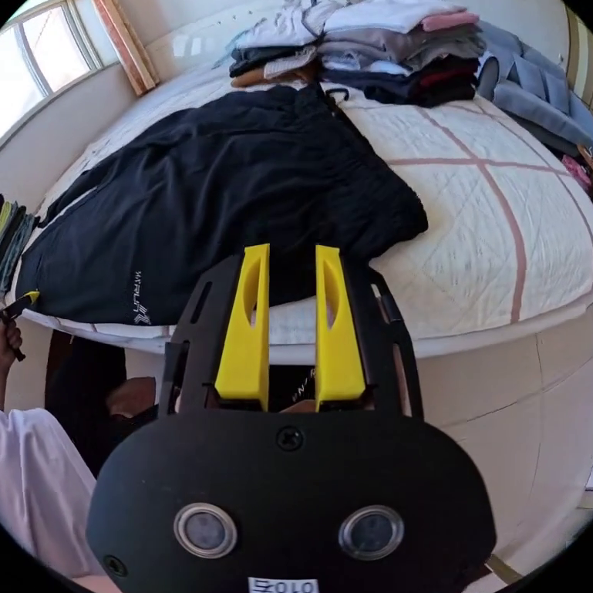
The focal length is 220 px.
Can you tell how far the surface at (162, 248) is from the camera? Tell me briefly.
The camera sees the surface at (162, 248) at a depth of 18.9 centimetres.
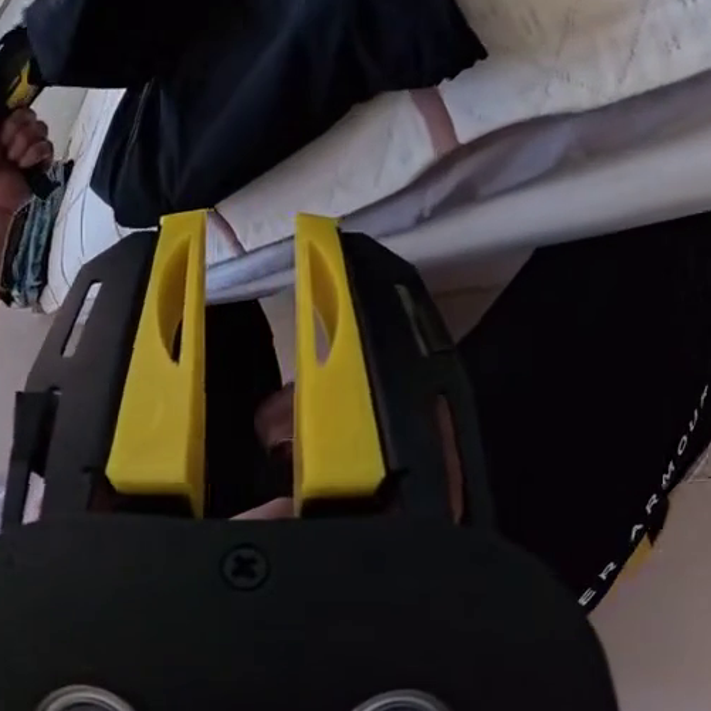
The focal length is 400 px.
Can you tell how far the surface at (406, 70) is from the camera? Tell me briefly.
The camera sees the surface at (406, 70) at a depth of 12.7 centimetres.
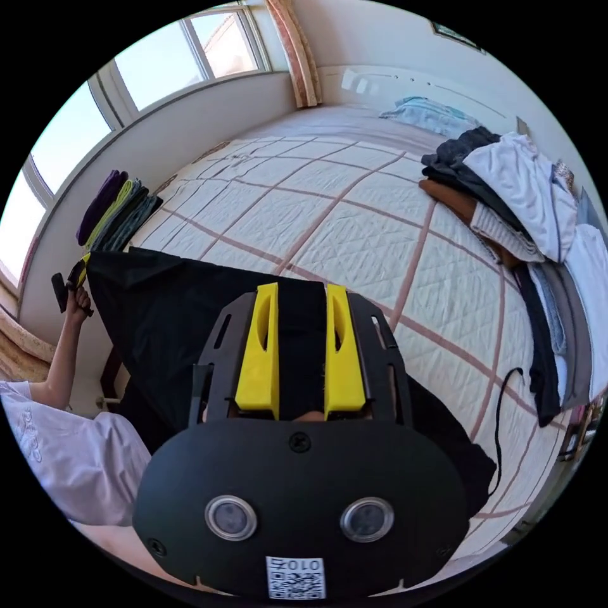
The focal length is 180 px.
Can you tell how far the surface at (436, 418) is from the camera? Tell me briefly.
The camera sees the surface at (436, 418) at a depth of 13.8 centimetres.
